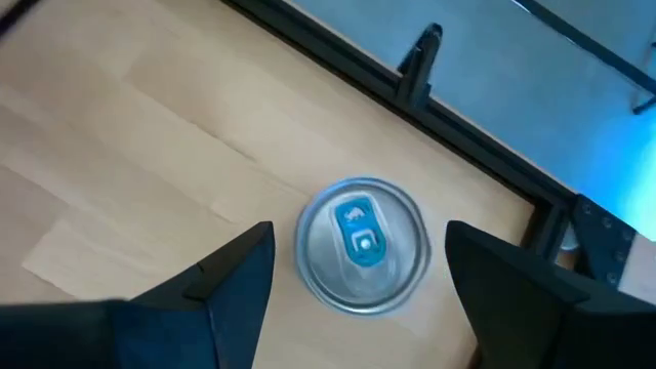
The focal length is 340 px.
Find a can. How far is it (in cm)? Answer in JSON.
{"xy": [363, 245], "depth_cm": 25.7}
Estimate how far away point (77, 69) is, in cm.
24.4
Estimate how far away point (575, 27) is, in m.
1.520
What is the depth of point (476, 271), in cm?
8.8
